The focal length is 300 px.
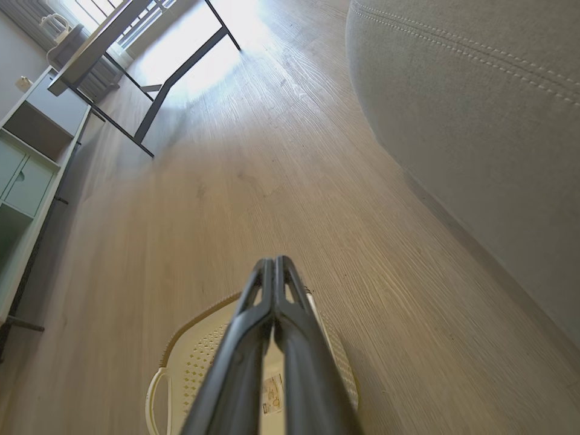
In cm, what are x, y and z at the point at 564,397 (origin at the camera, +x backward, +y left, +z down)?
(-34.3, -31.4, 20.6)

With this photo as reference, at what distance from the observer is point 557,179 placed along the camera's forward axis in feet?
0.615

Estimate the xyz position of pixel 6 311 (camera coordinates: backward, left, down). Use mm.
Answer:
(-1008, 1045, 348)

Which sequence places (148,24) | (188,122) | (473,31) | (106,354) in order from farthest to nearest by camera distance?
(148,24) → (188,122) → (106,354) → (473,31)

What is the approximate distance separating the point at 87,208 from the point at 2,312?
0.658m

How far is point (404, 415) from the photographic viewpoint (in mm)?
412

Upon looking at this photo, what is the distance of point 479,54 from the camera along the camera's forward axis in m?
0.217

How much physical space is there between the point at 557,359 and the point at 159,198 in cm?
115.8

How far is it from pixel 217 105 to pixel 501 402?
130.1cm

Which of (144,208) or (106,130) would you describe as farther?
(106,130)

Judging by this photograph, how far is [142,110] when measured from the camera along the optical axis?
1859 mm

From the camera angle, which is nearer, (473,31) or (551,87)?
(551,87)

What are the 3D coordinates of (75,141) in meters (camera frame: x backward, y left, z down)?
(-1.798, 1.365, -0.489)

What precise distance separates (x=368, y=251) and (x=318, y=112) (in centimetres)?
48.6

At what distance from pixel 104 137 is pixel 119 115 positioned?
208 mm

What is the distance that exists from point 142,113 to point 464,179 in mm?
2015

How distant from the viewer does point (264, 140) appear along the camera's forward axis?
0.951 meters

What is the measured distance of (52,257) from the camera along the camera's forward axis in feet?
4.724

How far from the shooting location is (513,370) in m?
0.380

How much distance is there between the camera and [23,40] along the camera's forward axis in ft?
7.796

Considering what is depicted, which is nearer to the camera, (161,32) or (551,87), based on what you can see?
(551,87)

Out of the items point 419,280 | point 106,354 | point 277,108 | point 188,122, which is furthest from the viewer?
point 188,122

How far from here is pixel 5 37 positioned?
2.202 meters
